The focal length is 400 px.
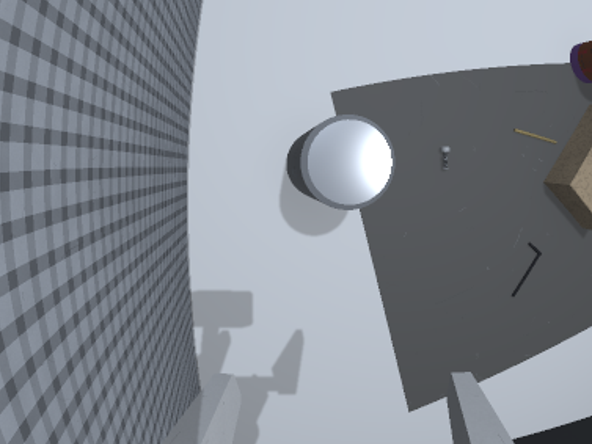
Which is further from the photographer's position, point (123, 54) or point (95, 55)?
point (123, 54)

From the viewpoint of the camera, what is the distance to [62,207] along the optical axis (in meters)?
0.180

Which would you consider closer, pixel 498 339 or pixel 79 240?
pixel 79 240

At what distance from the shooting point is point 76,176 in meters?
0.197

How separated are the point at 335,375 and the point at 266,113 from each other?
0.932 feet

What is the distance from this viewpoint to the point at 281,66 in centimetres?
37.1

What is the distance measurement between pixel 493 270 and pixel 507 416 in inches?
9.08

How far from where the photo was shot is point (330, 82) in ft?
1.240

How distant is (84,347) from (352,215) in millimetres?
277

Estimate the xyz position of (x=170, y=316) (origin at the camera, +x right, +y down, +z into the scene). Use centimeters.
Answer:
(-14.9, 10.5, 44.8)

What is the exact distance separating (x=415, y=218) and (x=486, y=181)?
9.5cm

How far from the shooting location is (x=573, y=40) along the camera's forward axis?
39.7cm

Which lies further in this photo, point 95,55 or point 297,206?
point 297,206

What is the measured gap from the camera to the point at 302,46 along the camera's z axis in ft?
1.214

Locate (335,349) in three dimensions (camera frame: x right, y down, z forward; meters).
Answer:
(0.040, 0.136, 0.415)

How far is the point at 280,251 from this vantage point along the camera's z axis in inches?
15.54

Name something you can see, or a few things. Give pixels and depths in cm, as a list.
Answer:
- can [343,162]: 26.6 cm
- hex key [528,269]: 42.8 cm

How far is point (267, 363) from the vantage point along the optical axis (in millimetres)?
408
